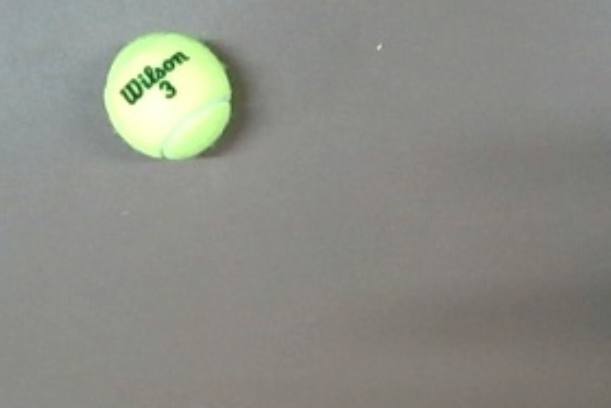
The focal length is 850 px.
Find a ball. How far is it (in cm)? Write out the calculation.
Location: (169, 86)
Edge pixels: (105, 96), (230, 96)
Apparent span = 230 − 105 = 125 px
Physical span ≈ 6.6 cm
Depth = focal length × physical span / apparent span = 850 × 6.6 / 125 = 44.9 cm
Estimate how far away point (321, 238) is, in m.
0.525
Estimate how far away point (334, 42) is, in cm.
49.3
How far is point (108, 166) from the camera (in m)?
0.511
